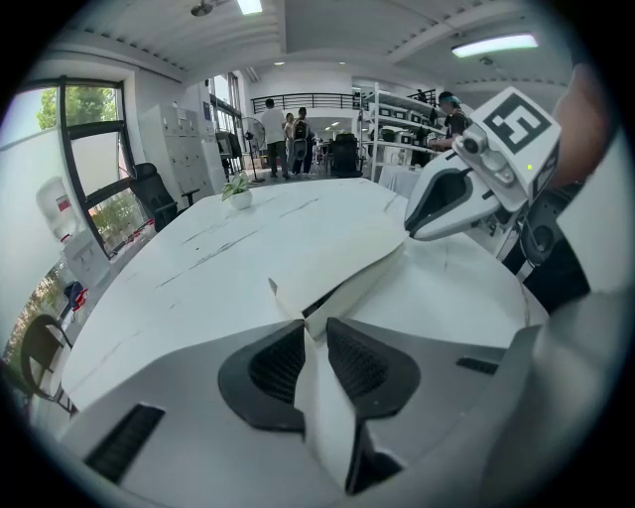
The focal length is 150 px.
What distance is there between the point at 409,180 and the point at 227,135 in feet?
14.239

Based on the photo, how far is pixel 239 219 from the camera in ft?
1.043

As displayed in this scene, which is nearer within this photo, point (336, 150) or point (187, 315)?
point (187, 315)

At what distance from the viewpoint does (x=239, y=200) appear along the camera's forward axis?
351 millimetres

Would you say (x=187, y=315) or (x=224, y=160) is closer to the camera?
(x=187, y=315)

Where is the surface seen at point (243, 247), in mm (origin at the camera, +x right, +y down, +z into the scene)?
(-115, -3, 225)

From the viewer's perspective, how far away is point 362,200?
0.368 meters

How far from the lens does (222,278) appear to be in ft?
0.565

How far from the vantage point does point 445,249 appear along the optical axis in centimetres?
19.2

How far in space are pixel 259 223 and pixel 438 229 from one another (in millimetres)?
290

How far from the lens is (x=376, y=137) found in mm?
2019

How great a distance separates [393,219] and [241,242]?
286 millimetres

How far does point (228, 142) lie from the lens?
310.9 centimetres

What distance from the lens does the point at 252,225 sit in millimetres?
288

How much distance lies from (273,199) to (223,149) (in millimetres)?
4324

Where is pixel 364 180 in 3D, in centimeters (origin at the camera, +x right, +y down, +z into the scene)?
(20.4, -28.8, 57.3)

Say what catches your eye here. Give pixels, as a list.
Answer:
- case (348, 276)

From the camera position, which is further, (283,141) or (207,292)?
(283,141)
